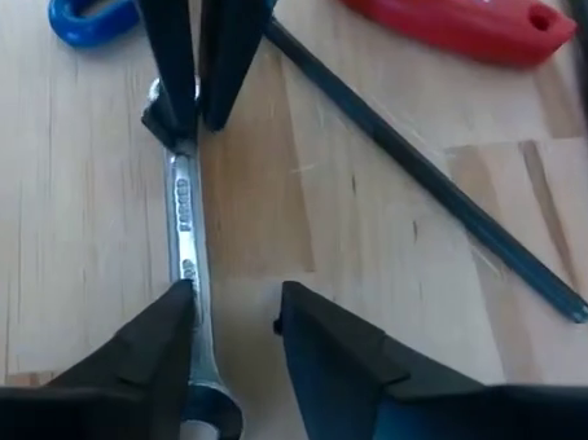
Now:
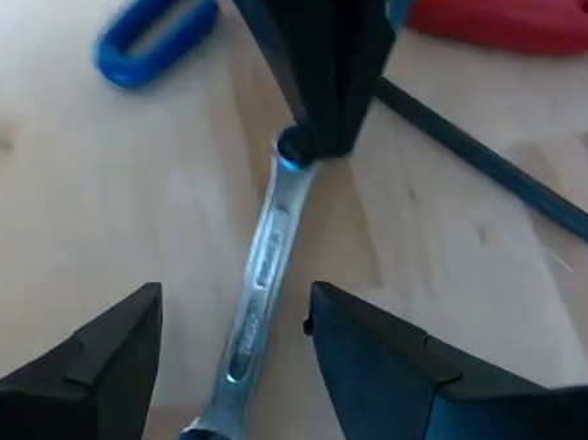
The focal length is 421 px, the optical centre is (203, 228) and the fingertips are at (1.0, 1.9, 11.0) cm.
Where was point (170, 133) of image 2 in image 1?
[117, 97]
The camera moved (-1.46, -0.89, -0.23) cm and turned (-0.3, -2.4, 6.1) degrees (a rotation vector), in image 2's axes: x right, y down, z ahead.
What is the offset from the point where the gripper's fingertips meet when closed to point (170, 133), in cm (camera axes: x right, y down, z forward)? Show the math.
In image 1: (117, 97)
Lens distortion: small
Corrected for the turn = (117, 97) rotated by (0.3, 2.4, -6.1) degrees = (122, 105)
Shift in x = 122 - 170 = -48 px
Pixels from centre = 122 - 203 = -81 px
Depth = (focal length * move right - pixels from centre * move ahead) / shift = (421 * (-1.46) - (-81) * (-0.23)) / (-48) = (-614.66 - 18.63) / (-48) = -633.29 / (-48) = 13.2 cm
Right of the camera = (x - centre x) * depth / focal length = (170 - 203) * 13.2 / 421 = -1.0 cm
Down from the camera = (y - centre y) * depth / focal length = (133 - 228) * 13.2 / 421 = -3.0 cm
From the fingertips = (right, down, depth) - fingertips = (-1.0, -3.0, 13.2) - (1.0, 1.9, 11.0) = (-2.0, -4.9, 2.2) cm
Between the fingers? no
